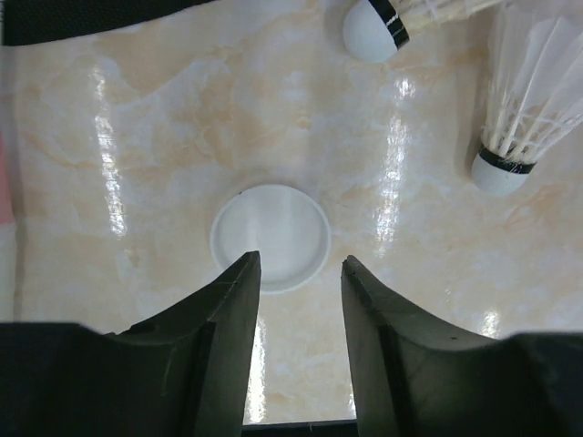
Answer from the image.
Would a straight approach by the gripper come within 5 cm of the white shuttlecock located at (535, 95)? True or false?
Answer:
False
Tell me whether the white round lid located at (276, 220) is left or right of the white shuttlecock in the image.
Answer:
left
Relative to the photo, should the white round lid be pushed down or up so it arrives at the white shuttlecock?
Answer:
up
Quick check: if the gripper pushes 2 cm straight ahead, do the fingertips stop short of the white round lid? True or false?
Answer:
True
